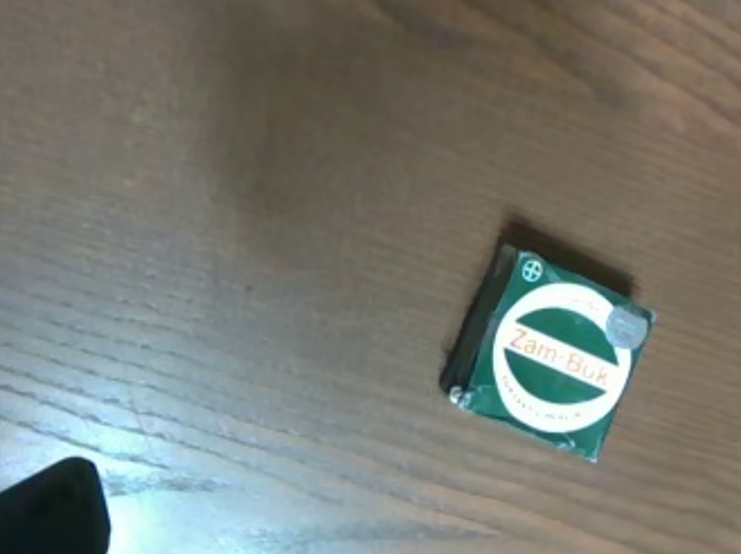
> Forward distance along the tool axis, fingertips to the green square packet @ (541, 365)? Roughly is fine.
15 centimetres
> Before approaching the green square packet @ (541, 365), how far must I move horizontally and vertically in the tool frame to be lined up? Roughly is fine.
3 centimetres right; 9 centimetres down
